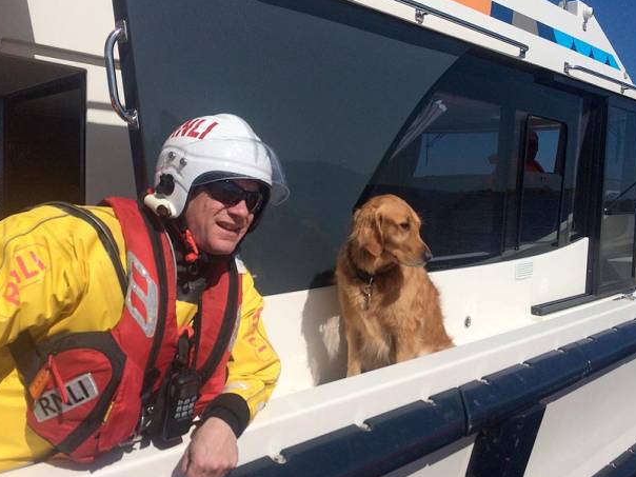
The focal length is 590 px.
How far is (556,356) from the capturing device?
2.62 m

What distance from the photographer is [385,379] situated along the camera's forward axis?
199 centimetres

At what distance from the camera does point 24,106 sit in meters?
2.85

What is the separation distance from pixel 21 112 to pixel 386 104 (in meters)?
1.80

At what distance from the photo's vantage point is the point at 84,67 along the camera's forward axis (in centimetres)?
217

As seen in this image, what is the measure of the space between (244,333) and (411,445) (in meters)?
0.64

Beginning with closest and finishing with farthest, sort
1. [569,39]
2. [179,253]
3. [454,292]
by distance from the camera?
[179,253] < [454,292] < [569,39]

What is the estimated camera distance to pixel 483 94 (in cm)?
315

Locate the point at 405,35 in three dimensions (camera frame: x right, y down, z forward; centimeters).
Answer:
(41, -94, 270)

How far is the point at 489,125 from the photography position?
10.7 feet

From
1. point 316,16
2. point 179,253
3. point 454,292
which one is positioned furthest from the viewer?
point 454,292

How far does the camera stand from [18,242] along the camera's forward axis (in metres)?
1.23

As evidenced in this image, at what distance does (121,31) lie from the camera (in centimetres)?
178

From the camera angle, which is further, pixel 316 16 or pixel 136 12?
pixel 316 16

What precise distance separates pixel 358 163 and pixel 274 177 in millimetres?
907

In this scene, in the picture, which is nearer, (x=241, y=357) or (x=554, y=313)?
(x=241, y=357)

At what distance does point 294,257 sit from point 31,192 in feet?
4.81

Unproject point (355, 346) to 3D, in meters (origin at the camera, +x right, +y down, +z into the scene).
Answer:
(0.18, 0.53, 2.84)

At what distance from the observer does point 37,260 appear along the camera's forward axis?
1.22m

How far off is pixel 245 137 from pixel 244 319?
55 cm

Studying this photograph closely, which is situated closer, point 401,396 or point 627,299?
point 401,396

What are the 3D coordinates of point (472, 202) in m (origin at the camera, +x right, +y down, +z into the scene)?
(0.84, -0.20, 3.21)

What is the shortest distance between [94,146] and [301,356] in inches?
48.2
